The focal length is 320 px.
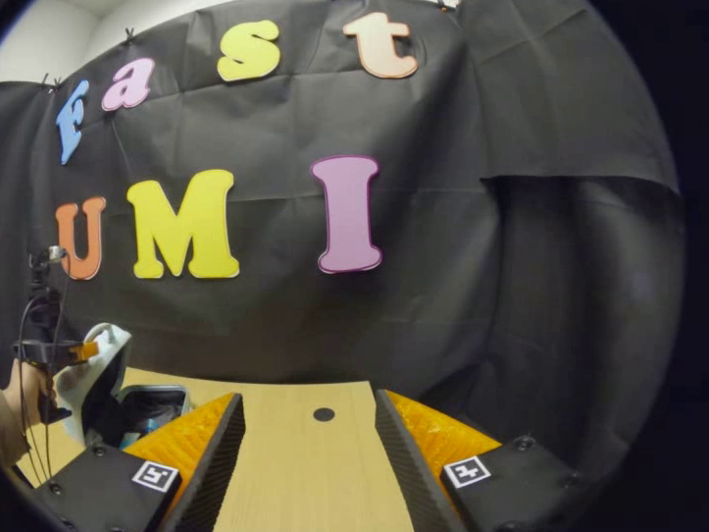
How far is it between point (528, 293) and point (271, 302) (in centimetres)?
72.3

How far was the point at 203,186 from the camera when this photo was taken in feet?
2.499

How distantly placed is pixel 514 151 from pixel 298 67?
62.8 centimetres

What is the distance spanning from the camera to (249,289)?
2.720ft

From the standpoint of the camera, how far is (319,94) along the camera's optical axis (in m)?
0.744

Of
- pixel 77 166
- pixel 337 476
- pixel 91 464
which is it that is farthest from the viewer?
pixel 77 166

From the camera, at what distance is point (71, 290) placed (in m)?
0.795

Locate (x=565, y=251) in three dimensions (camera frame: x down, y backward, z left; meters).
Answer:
(-0.049, -0.695, -0.542)

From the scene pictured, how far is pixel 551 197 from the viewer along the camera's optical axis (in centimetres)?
71.2

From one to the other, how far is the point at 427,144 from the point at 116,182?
0.911 metres

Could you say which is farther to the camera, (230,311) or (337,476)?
(230,311)

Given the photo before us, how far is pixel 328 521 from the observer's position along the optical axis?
41.6cm

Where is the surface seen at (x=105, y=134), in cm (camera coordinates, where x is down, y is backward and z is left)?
(-49.9, -71.5, 76.2)

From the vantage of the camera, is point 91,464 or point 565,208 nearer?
point 91,464

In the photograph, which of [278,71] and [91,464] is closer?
[91,464]

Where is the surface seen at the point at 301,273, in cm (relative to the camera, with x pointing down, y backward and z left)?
(2.0, -83.1, 13.6)

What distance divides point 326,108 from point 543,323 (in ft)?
2.849

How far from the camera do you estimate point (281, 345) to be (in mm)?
872

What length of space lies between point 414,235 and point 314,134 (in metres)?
0.394

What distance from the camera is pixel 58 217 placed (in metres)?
0.745

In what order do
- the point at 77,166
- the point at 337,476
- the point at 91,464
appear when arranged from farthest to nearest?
the point at 77,166 → the point at 337,476 → the point at 91,464

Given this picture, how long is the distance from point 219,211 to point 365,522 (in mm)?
888

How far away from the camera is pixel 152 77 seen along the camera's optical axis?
68.6 centimetres
